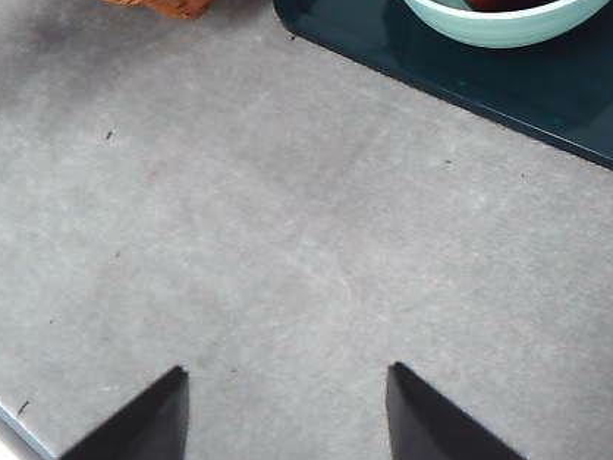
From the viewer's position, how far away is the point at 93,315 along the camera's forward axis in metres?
0.345

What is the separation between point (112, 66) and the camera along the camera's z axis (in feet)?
1.322

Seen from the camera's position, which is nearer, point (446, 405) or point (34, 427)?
point (446, 405)

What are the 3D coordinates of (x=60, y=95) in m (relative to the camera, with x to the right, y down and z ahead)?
(-0.152, -0.083, 0.406)

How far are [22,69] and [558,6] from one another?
32.4 cm

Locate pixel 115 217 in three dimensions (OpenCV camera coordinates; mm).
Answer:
(-106, -7, 363)

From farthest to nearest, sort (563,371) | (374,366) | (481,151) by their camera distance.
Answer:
(481,151) → (374,366) → (563,371)

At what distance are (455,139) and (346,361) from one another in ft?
0.390

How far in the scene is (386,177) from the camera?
0.327 m

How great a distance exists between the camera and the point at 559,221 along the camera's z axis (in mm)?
296

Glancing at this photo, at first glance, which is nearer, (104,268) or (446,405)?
(446,405)

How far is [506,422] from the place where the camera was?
0.900ft

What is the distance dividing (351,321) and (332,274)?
0.97 inches

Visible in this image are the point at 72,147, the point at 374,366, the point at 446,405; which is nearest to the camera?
the point at 446,405

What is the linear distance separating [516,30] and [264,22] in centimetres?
15.5

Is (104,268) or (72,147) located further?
(72,147)

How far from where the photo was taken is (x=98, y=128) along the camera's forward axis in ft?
1.276

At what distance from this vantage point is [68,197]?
0.377 m

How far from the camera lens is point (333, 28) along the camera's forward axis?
36.0 centimetres

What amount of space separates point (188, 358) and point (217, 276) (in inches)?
1.69

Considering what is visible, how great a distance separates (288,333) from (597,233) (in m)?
0.144

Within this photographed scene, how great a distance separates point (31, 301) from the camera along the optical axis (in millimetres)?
359

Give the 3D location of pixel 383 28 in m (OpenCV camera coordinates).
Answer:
(0.041, -0.108, 0.354)
